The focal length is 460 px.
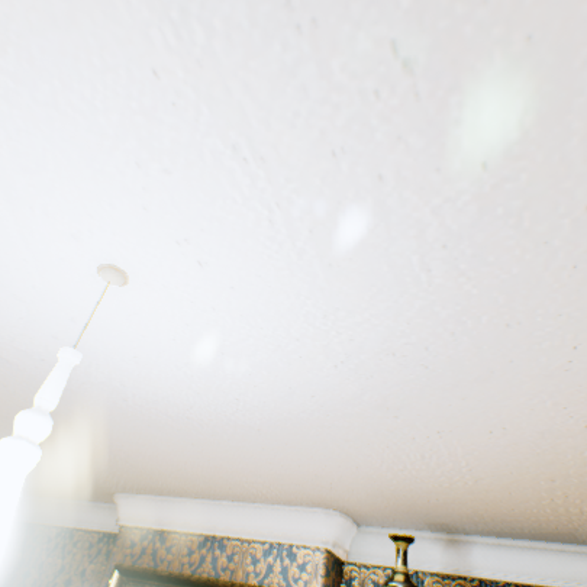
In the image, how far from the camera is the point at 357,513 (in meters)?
3.07

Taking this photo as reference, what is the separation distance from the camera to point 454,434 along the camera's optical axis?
196 cm

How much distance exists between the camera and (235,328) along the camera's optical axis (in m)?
1.61

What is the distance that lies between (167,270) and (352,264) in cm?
57

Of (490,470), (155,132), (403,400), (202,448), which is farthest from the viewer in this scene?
(202,448)

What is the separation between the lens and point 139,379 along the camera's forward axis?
2046 millimetres

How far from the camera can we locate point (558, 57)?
0.82 meters

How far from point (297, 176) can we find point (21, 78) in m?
0.64

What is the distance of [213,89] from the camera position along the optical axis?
37.2 inches

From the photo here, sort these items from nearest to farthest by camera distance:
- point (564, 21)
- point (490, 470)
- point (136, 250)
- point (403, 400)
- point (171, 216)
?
point (564, 21)
point (171, 216)
point (136, 250)
point (403, 400)
point (490, 470)

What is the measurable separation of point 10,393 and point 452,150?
8.31 ft

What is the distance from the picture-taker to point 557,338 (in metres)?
1.39

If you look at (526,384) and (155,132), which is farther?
(526,384)

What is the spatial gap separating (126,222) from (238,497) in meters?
2.58

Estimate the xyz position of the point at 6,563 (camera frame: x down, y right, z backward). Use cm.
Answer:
(258, -276, -427)

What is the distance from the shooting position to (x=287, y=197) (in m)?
1.13

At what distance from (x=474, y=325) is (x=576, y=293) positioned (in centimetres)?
27

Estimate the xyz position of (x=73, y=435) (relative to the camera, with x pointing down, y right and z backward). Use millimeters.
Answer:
(892, -1387, -2826)

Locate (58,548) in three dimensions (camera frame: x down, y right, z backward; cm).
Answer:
(237, -219, -416)

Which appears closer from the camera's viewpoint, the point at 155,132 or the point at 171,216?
the point at 155,132

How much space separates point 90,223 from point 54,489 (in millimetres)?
3795

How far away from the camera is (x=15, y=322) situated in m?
1.83

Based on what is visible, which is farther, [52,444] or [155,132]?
[52,444]
